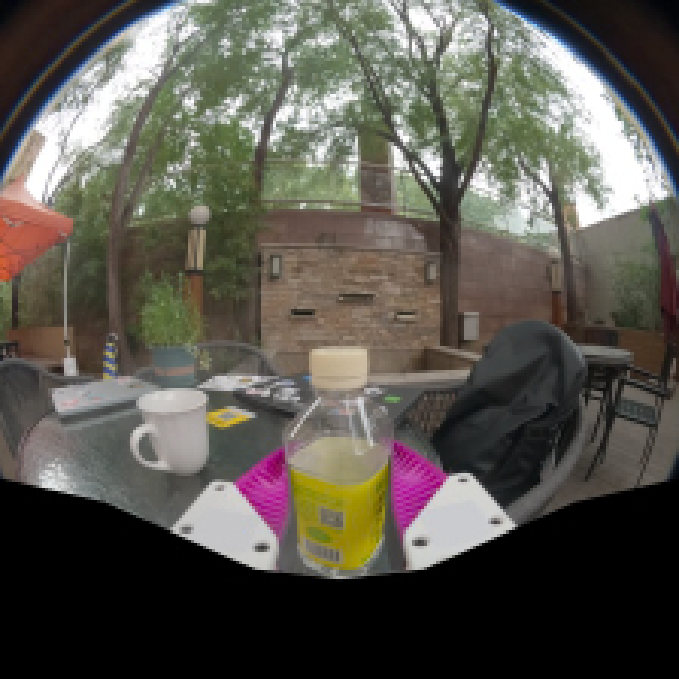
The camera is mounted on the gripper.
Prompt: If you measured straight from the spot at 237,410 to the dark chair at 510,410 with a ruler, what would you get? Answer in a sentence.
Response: That's roughly 52.8 centimetres.

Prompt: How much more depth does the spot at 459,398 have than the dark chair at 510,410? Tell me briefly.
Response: About 12.8 centimetres further away.

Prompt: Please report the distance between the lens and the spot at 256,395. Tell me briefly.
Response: About 53.8 centimetres.

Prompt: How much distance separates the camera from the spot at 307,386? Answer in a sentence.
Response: The camera is 60.8 centimetres from the spot at 307,386.

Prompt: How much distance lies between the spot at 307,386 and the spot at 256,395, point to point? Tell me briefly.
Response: Around 12.5 centimetres.

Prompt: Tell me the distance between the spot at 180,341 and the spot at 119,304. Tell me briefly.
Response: Just about 301.6 centimetres.

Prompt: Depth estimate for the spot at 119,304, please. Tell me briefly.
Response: Looks like 241.5 centimetres.

